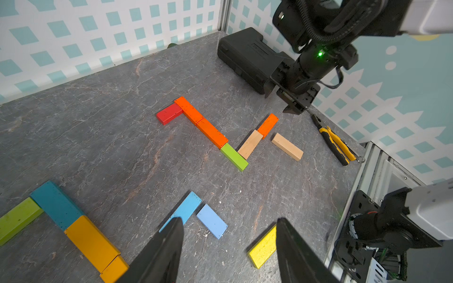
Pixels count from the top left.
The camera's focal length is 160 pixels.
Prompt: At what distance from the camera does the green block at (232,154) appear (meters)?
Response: 0.393 m

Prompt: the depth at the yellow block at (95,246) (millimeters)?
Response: 255 mm

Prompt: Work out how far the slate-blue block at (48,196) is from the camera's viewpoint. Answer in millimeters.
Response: 271 mm

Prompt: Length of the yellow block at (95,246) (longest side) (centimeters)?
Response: 8.9 cm

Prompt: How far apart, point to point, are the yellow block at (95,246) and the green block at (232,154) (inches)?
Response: 11.5 in

